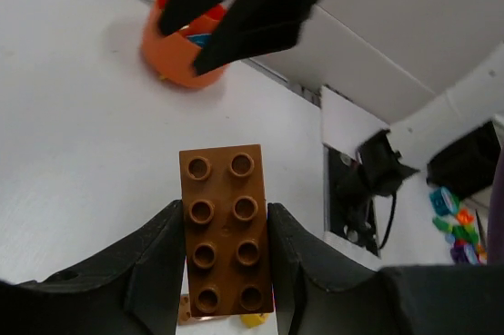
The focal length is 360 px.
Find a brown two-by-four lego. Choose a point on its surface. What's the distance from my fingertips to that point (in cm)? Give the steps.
Where the fingertips would meet: at (226, 209), depth ≈ 14.9 cm
Brown two-by-four lego: at (222, 229), depth ≈ 14.1 cm
Forward = object depth − fingertip depth = 14.1 − 14.9 = -0.8 cm
Right of the fingertips ≈ -0.1 cm
Down from the fingertips ≈ 0.7 cm
Distance = √(forward² + right² + down²) = √((-0.8)² + (-0.1)² + 0.7²) = 1.1 cm
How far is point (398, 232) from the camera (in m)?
0.692
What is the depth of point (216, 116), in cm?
59.4
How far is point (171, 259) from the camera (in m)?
0.115
